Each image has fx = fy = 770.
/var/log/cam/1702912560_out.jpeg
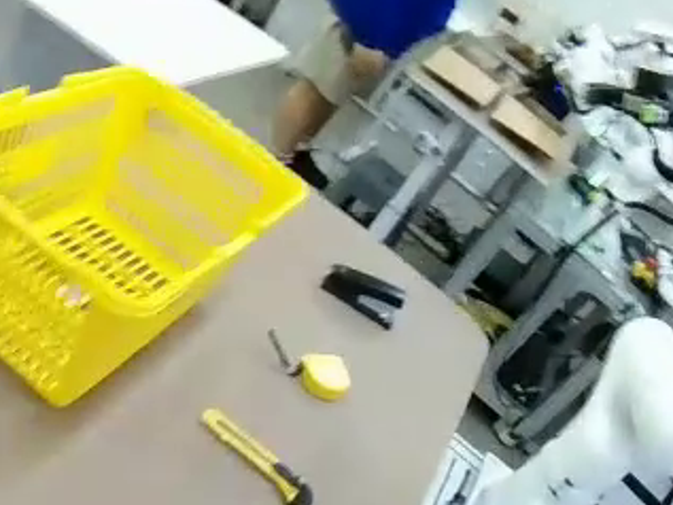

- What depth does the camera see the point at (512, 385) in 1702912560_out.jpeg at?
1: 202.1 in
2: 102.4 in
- 2
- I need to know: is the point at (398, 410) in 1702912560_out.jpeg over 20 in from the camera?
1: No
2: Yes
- 2
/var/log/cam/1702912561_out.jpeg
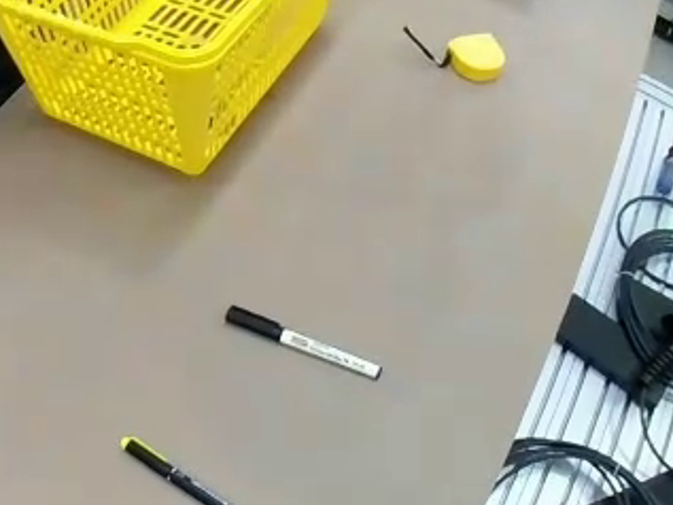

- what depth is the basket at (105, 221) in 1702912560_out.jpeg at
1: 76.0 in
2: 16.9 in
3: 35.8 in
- 3
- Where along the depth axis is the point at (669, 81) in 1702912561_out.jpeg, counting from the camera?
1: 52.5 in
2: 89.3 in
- 2
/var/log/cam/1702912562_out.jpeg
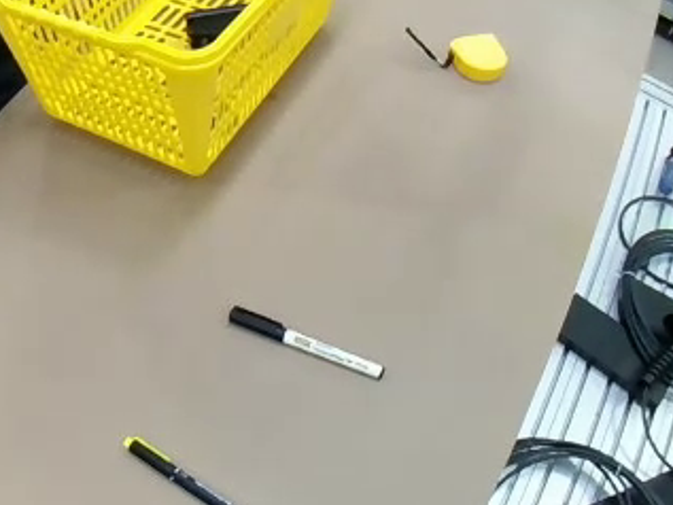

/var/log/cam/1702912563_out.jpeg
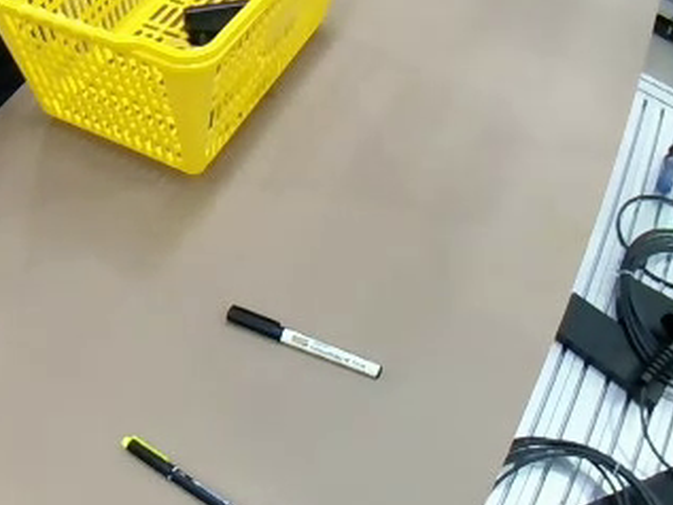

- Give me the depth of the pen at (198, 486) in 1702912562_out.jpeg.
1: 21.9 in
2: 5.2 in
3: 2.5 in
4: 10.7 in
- 1
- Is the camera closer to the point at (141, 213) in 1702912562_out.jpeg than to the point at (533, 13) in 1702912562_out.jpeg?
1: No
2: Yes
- 2
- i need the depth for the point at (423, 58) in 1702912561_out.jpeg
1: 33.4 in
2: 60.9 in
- 1
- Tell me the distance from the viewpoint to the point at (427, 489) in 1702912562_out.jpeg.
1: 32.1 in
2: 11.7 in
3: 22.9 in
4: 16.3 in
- 3
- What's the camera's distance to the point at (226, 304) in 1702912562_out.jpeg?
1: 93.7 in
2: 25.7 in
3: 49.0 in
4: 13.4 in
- 2
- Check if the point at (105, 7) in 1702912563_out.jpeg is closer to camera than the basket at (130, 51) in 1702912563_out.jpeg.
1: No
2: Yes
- 1
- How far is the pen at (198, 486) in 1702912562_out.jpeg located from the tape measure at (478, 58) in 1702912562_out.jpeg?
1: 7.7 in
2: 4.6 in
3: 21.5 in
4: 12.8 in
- 3
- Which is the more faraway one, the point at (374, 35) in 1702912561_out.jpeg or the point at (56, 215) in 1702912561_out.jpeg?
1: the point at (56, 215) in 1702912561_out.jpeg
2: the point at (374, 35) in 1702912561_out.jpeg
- 2
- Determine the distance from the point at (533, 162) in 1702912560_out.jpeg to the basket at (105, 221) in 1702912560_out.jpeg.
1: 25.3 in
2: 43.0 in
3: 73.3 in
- 3
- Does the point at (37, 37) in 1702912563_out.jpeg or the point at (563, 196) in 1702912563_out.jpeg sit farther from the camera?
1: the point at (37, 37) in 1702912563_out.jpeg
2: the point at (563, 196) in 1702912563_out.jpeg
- 2
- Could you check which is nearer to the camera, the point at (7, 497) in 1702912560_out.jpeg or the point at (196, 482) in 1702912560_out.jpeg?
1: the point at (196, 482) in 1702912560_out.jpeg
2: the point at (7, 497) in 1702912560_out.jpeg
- 2
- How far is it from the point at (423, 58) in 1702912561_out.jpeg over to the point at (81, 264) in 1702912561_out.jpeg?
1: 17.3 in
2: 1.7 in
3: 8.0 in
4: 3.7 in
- 1
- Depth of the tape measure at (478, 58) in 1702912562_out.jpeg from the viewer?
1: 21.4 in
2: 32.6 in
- 2
